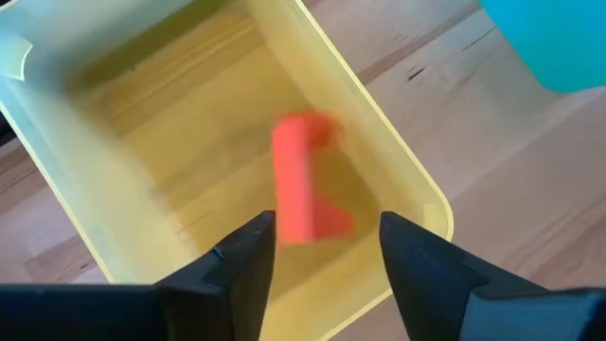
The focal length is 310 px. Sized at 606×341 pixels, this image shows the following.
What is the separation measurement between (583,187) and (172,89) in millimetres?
262

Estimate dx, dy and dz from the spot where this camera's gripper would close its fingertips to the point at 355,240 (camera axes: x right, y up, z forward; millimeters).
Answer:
(20, -21, 75)

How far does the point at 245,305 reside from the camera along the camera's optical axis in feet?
0.217

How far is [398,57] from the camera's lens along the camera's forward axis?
7.63 inches

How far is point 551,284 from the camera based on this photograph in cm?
18.2

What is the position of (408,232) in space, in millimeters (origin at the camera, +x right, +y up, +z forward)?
(30, -17, 88)

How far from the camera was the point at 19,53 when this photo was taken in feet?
0.480

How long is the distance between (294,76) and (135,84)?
100 mm

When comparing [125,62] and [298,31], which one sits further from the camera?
[125,62]

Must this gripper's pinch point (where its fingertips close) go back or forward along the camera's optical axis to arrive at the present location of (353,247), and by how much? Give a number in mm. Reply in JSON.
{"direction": "forward", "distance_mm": 75}

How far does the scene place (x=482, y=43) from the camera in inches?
7.69

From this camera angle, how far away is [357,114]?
0.148m

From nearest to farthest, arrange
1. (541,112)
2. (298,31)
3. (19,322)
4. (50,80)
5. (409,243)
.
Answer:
1. (19,322)
2. (409,243)
3. (298,31)
4. (50,80)
5. (541,112)

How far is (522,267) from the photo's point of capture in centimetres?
18.3

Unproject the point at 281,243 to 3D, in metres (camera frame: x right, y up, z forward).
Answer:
(-0.014, -0.042, 0.184)

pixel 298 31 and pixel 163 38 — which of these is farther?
pixel 163 38

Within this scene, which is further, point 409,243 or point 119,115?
point 119,115

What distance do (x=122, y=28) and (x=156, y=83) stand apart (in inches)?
1.33

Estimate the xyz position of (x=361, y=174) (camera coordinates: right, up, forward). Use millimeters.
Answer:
(34, -1, 188)

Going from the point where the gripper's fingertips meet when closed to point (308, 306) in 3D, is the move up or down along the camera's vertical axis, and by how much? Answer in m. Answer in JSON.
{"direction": "down", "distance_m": 0.059}

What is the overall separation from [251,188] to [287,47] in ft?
0.289

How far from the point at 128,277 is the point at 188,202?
62 millimetres

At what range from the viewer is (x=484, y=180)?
18.7cm

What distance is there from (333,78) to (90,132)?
14.9 cm

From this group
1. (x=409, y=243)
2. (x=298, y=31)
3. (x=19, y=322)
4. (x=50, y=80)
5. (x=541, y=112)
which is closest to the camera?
(x=19, y=322)

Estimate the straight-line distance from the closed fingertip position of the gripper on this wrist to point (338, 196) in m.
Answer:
0.078

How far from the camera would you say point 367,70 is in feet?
0.633
